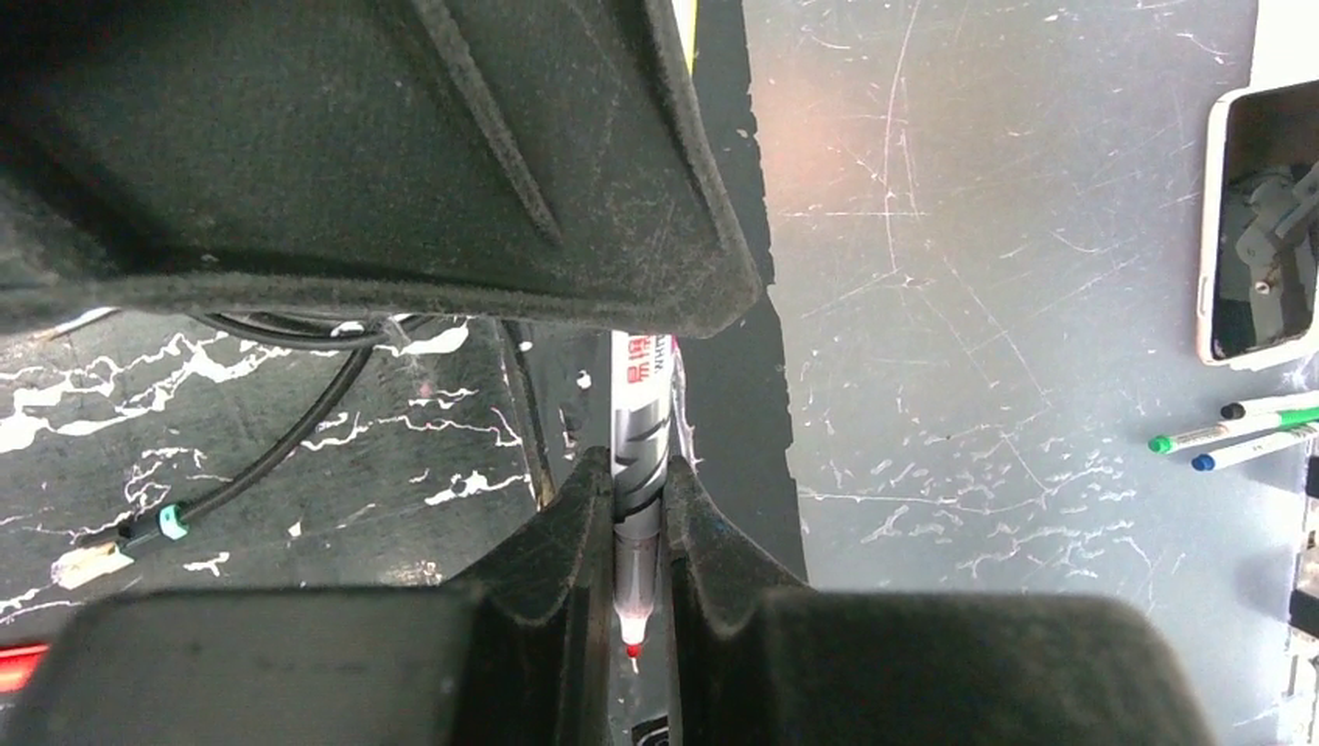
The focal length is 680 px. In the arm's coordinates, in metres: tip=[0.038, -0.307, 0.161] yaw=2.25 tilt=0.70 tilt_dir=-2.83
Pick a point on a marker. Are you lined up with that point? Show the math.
Marker: pixel (641, 411)
Spot straight below the gripper: (543, 346)
Gap right in the picture ≈ -0.009 m (as if seen from straight overhead; perspective puts the point's pixel right of the landing spot)
Gap up in the picture ≈ 0.022 m (as if seen from straight overhead; perspective puts the point's pixel below the landing spot)
Picture right, in the arm's axes = (cos(yaw), sin(yaw)) = (cos(2.25), sin(2.25)) = (-0.628, 0.778)
Picture up, in the arm's axes = (-sin(yaw), cos(yaw)) = (-0.778, -0.628)
Move = gap right × picture right + gap up × picture up = -0.009 × (-0.628, 0.778) + 0.022 × (-0.778, -0.628) = (-0.011, -0.021) m
New position = tip + move = (0.038, -0.307) + (-0.011, -0.021) = (0.027, -0.328) m
Length of the move = √((-0.011)² + (-0.021)²) = 0.024 m
Lined up (within 0.02 m)? 0.024 ≥ 0.02, so no
